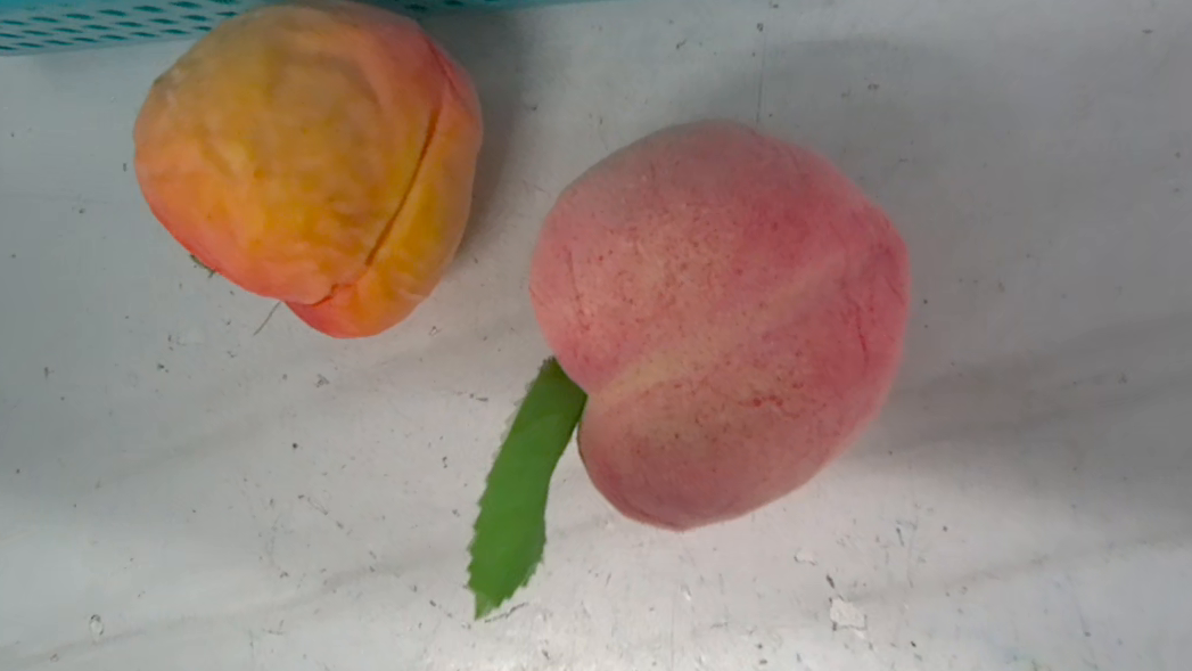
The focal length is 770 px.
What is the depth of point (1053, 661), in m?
0.172
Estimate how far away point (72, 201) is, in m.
0.247
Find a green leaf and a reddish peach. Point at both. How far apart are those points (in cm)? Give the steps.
Green leaf: pixel (517, 489), depth ≈ 13.4 cm
Reddish peach: pixel (722, 266), depth ≈ 12.8 cm
Gap across the image ≈ 5.0 cm
Depth gap = 13.4 − 12.8 = 0.6 cm
Total distance = √(gap across the image² + depth gap²) = √(5.0² + 0.6²) = 5.0 cm
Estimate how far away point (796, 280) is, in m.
0.129
